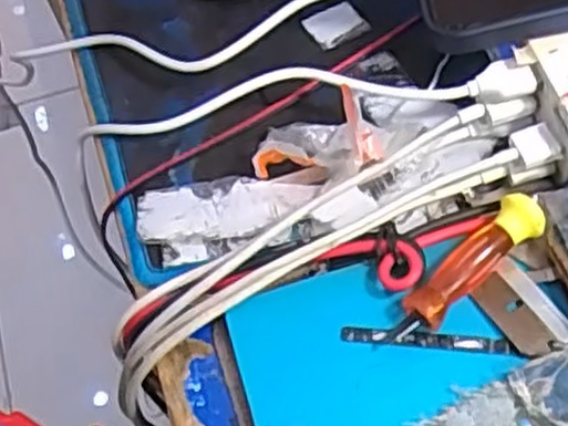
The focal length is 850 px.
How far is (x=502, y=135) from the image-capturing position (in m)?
0.306

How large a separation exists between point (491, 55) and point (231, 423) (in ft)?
0.500

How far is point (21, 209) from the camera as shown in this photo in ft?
4.741

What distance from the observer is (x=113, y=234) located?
0.340 metres

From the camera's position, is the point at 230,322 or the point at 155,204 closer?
the point at 230,322

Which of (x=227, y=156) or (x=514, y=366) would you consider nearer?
(x=514, y=366)

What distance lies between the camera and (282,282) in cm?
29.1

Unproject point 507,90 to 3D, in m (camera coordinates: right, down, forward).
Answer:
(0.078, -0.043, 0.292)

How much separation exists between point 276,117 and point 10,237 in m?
1.226

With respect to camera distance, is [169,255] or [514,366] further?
[169,255]

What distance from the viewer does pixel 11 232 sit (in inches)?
57.51

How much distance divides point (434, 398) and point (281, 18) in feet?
0.507

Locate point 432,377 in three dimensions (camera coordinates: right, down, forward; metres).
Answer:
(0.047, 0.052, 0.265)

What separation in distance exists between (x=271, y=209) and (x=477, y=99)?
3.26 inches

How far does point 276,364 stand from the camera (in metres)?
0.277

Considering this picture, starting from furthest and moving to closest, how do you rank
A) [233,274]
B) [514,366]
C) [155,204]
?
[155,204] > [233,274] > [514,366]

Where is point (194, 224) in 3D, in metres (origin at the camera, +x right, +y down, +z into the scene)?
(-0.032, 0.004, 0.305)

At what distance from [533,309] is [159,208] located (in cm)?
13.9

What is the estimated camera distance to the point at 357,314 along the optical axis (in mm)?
280

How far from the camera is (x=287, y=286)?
29.1 centimetres

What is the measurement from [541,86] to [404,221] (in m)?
0.067

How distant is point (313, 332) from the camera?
27.9 cm

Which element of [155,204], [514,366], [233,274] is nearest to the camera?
[514,366]
